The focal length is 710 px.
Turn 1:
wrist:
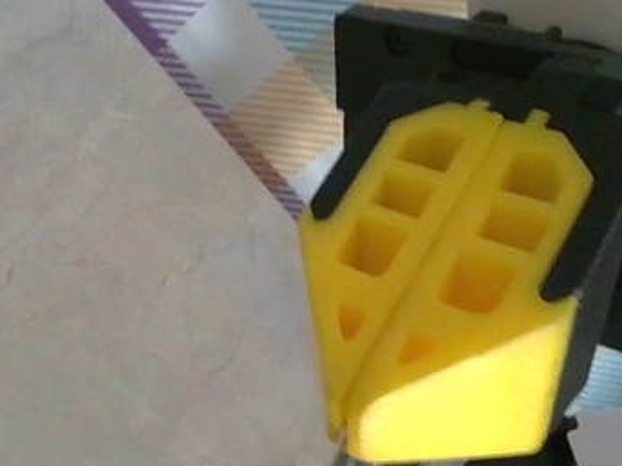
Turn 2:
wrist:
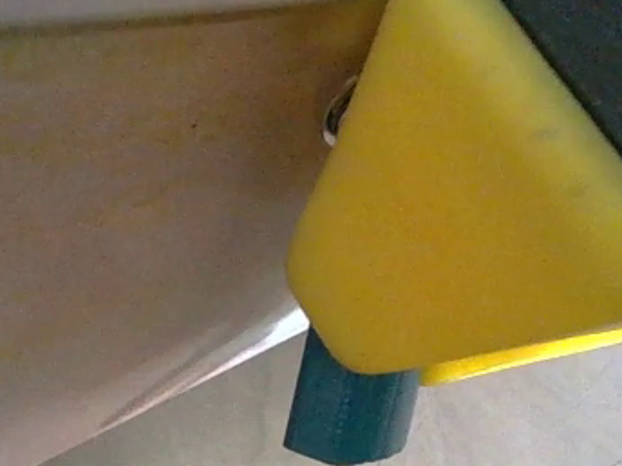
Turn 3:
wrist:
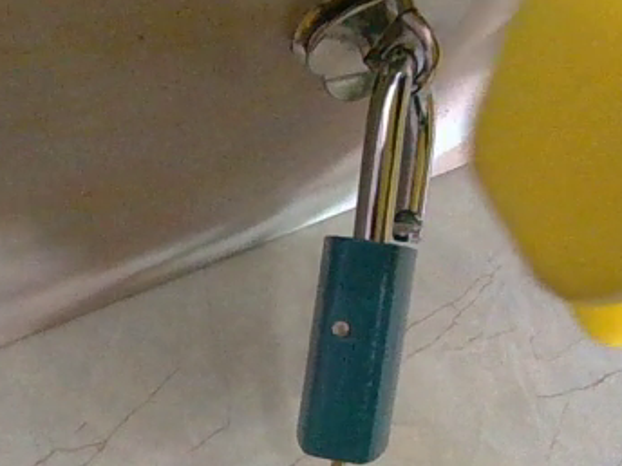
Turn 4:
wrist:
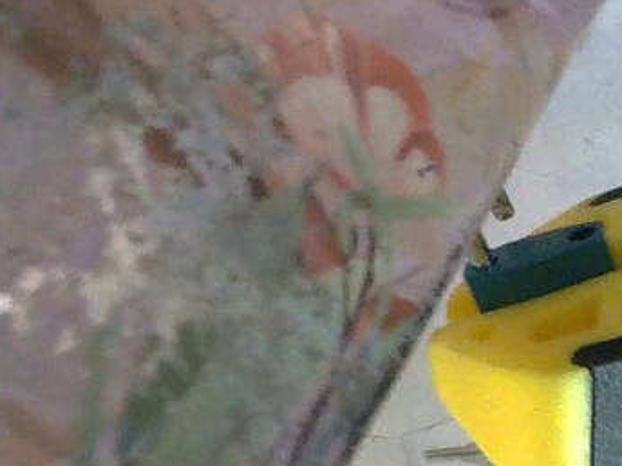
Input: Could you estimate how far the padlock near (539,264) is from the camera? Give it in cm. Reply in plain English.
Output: The padlock near (539,264) sits about 11.7 cm away.
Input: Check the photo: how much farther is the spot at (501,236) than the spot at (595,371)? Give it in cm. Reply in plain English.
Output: by 15.2 cm
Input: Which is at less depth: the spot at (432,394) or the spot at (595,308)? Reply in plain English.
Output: That's the spot at (595,308).
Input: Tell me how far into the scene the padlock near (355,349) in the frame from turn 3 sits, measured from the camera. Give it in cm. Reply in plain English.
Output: It's about 8.2 cm away.
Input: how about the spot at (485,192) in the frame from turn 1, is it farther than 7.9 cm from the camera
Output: yep
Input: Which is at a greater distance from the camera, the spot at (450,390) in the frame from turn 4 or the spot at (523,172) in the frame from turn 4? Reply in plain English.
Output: The spot at (523,172) in the frame from turn 4 lies farther out.
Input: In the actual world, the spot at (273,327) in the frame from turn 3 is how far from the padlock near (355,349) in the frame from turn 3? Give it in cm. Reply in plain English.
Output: I get 4.1 cm.
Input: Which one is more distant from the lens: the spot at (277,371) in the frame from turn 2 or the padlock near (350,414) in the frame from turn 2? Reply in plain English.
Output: The spot at (277,371) in the frame from turn 2, I'd say.
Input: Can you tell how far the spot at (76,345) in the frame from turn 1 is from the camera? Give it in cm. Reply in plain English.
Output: Approximately 37.2 cm.
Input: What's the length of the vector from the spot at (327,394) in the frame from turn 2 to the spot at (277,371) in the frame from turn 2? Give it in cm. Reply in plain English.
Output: Straight line: 8.3 cm.
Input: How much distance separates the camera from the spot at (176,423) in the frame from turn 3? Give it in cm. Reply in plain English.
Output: I'd estimate 10.5 cm.
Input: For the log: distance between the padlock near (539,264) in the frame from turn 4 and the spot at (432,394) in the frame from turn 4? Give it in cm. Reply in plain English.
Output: Around 8.5 cm, point to point.
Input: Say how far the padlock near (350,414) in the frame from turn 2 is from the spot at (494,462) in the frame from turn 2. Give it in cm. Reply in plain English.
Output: Just about 10.5 cm.
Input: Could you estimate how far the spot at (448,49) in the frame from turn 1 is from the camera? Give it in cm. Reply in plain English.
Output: That's 15.2 cm.
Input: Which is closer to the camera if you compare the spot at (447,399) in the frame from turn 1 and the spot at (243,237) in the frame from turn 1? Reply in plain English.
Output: Closer: the spot at (447,399) in the frame from turn 1
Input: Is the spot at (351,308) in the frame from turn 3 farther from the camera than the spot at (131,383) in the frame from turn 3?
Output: nope
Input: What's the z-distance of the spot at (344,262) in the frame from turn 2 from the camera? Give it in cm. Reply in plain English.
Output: The spot at (344,262) in the frame from turn 2 sits about 7.1 cm away.
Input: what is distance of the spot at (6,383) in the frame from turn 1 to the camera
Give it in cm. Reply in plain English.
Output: Roughly 32.6 cm.
